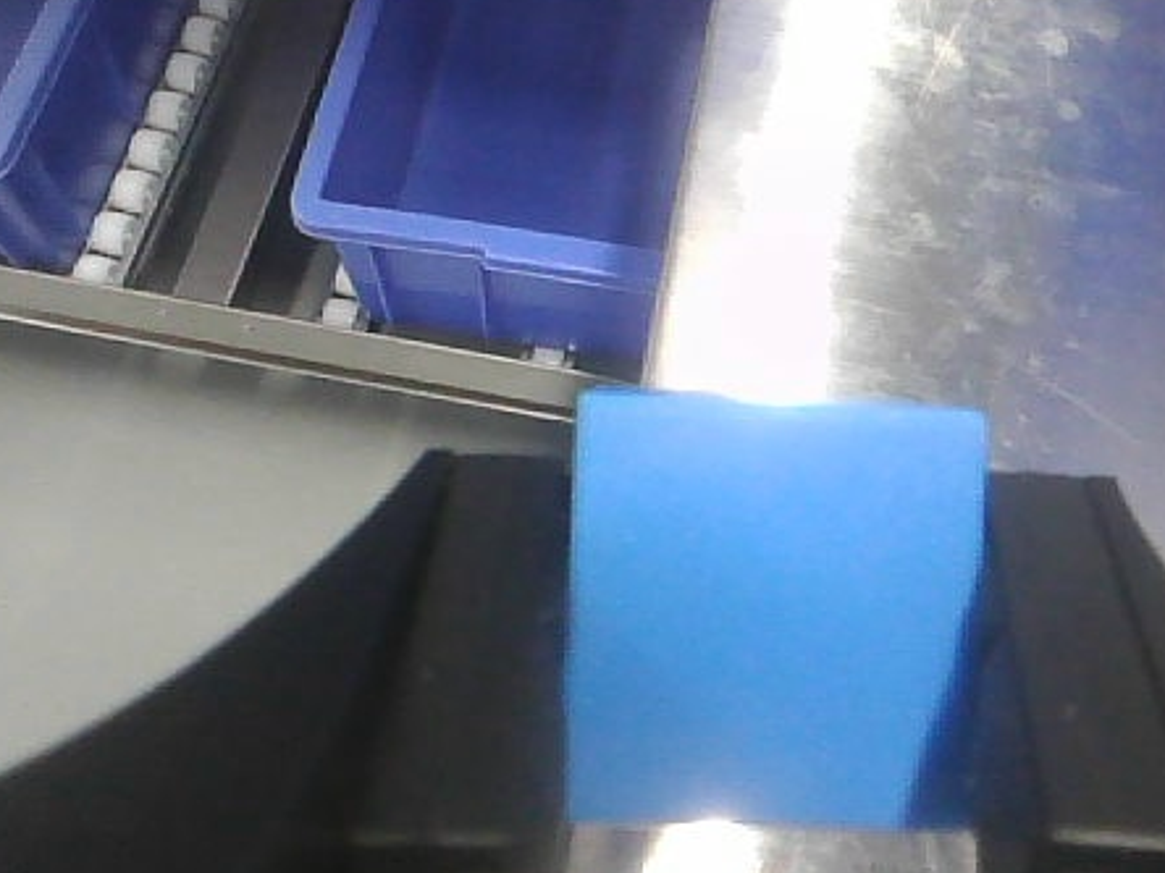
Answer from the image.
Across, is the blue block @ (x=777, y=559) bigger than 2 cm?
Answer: yes
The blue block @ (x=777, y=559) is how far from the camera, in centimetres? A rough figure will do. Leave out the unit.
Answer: 10
